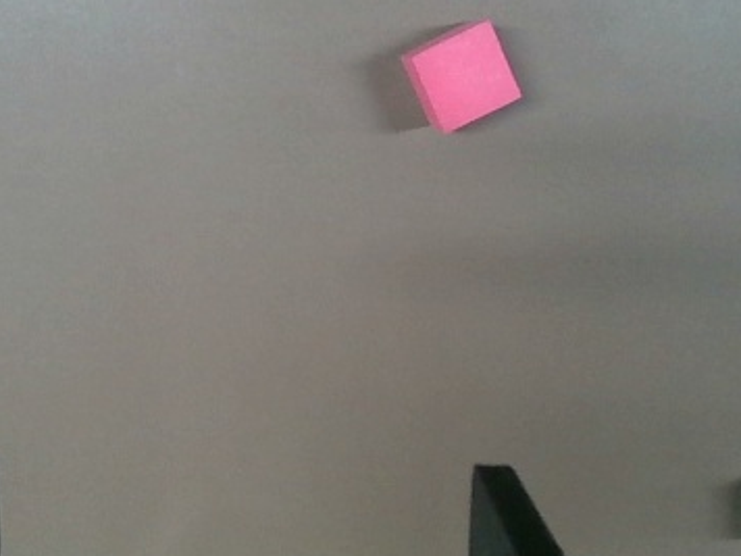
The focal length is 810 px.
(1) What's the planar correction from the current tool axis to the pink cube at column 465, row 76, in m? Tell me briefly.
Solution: Shift 0.134 m right and 0.116 m up.
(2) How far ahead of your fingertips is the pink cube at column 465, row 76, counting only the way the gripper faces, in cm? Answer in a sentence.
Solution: Counting only the direction the gripper points, the pink cube at column 465, row 76 is ahead of the jaw tips by 40.7 cm.
